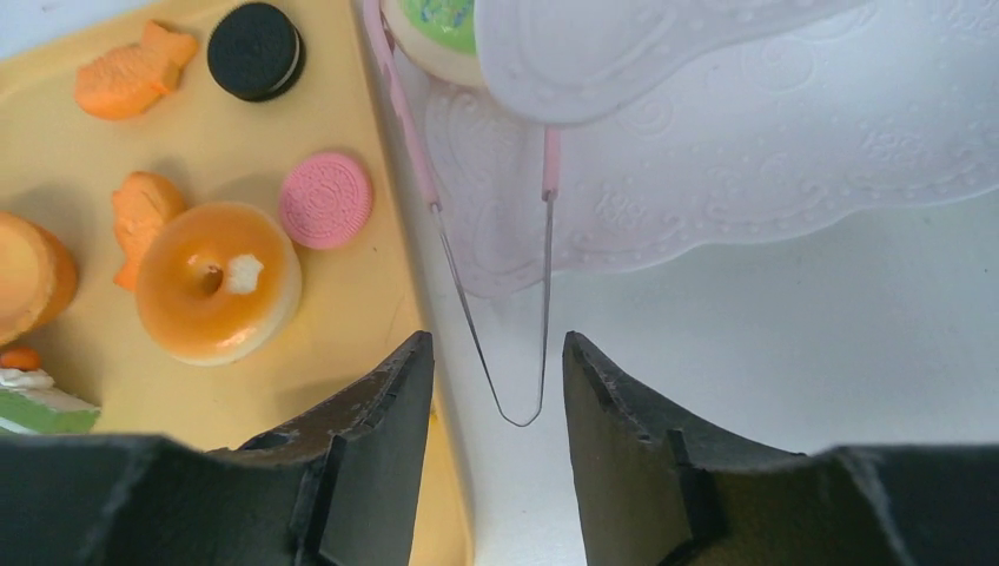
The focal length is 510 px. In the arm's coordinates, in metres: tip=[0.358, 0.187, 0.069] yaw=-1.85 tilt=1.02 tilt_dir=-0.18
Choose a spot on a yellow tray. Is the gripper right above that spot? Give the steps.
Yellow tray: pixel (223, 144)
Going straight down, the gripper lands at: (525, 341)
Gap right in the picture: about -0.148 m
Gap up in the picture: about 0.097 m
Picture right, in the arm's axes = (cos(yaw), sin(yaw)) = (cos(-1.85), sin(-1.85)) = (-0.276, -0.961)
Picture up, in the arm's axes = (-sin(yaw), cos(yaw)) = (0.961, -0.276)
Move = gap right * picture right + gap up * picture up = -0.148 * (-0.276, -0.961) + 0.097 * (0.961, -0.276) = (0.134, 0.115) m
Target = tip + move = (0.358, 0.187) + (0.134, 0.115) = (0.492, 0.302) m
Length of the move = sqrt(0.134^2 + 0.115^2) = 0.177 m
Lined up (within 0.02 m)? 0.177 >= 0.02, so no
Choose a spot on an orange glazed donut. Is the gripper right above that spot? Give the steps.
Orange glazed donut: pixel (219, 274)
Going straight down, the gripper lands at: (525, 341)
Gap right in the picture: about -0.125 m
Gap up in the picture: about 0.029 m
Picture right, in the arm's axes = (cos(yaw), sin(yaw)) = (cos(-1.85), sin(-1.85)) = (-0.276, -0.961)
Picture up, in the arm's axes = (-sin(yaw), cos(yaw)) = (0.961, -0.276)
Move = gap right * picture right + gap up * picture up = -0.125 * (-0.276, -0.961) + 0.029 * (0.961, -0.276) = (0.062, 0.112) m
Target = tip + move = (0.358, 0.187) + (0.062, 0.112) = (0.420, 0.299) m
Length of the move = sqrt(0.062^2 + 0.112^2) = 0.128 m
Lined up (within 0.02 m)? 0.128 >= 0.02, so no
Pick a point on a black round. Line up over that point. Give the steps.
Black round: pixel (255, 44)
Going straight down, the gripper lands at: (525, 341)
Gap right in the picture: about -0.127 m
Gap up in the picture: about 0.142 m
Picture right, in the arm's axes = (cos(yaw), sin(yaw)) = (cos(-1.85), sin(-1.85)) = (-0.276, -0.961)
Picture up, in the arm's axes = (-sin(yaw), cos(yaw)) = (0.961, -0.276)
Move = gap right * picture right + gap up * picture up = -0.127 * (-0.276, -0.961) + 0.142 * (0.961, -0.276) = (0.172, 0.083) m
Target = tip + move = (0.358, 0.187) + (0.172, 0.083) = (0.530, 0.270) m
Length of the move = sqrt(0.172^2 + 0.083^2) = 0.191 m
Already lined up (within 0.02 m)? 0.191 >= 0.02, so no
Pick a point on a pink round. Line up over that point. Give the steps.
Pink round: pixel (328, 188)
Going straight down, the gripper lands at: (525, 341)
Gap right in the picture: about -0.088 m
Gap up in the picture: about 0.070 m
Picture right, in the arm's axes = (cos(yaw), sin(yaw)) = (cos(-1.85), sin(-1.85)) = (-0.276, -0.961)
Picture up, in the arm's axes = (-sin(yaw), cos(yaw)) = (0.961, -0.276)
Move = gap right * picture right + gap up * picture up = -0.088 * (-0.276, -0.961) + 0.070 * (0.961, -0.276) = (0.092, 0.065) m
Target = tip + move = (0.358, 0.187) + (0.092, 0.065) = (0.450, 0.252) m
Length of the move = sqrt(0.092^2 + 0.065^2) = 0.113 m
Already lined up (within 0.02 m)? 0.113 >= 0.02, so no
